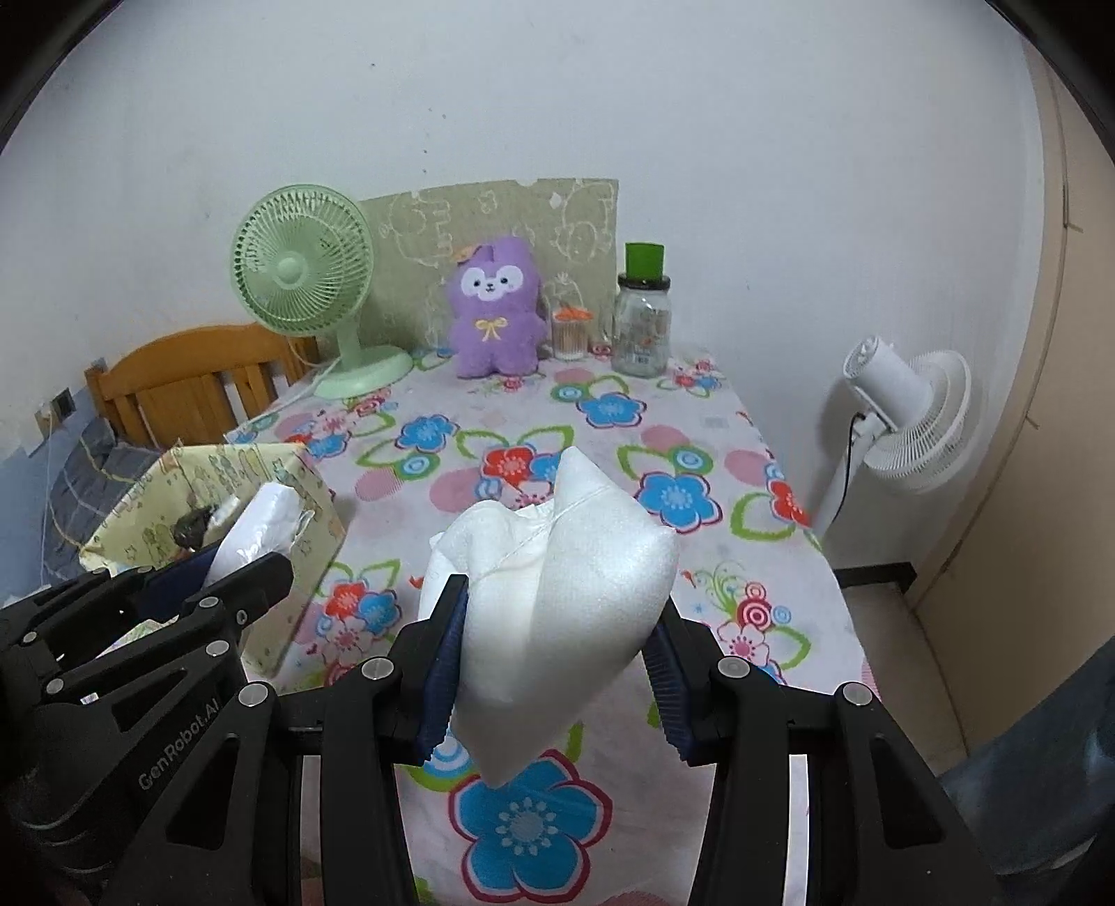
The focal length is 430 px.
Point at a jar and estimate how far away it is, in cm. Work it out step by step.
Pixel: (640, 319)
Edge pixels: (612, 324), (670, 327)
Span in the image = √((670 − 612)² + (327 − 324)²) = 58 px
Actual span ≈ 7.8 cm
Depth = focal length × actual span ÷ span in the image = 430 × 7.8 ÷ 58 = 57.8 cm
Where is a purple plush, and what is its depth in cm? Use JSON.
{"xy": [497, 332], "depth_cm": 56.2}
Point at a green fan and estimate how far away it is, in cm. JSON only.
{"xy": [304, 243], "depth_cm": 40.1}
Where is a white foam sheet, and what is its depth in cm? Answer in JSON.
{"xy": [571, 577], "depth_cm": 9.8}
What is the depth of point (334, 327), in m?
0.504
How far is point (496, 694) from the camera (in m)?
0.094
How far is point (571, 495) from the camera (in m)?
0.116
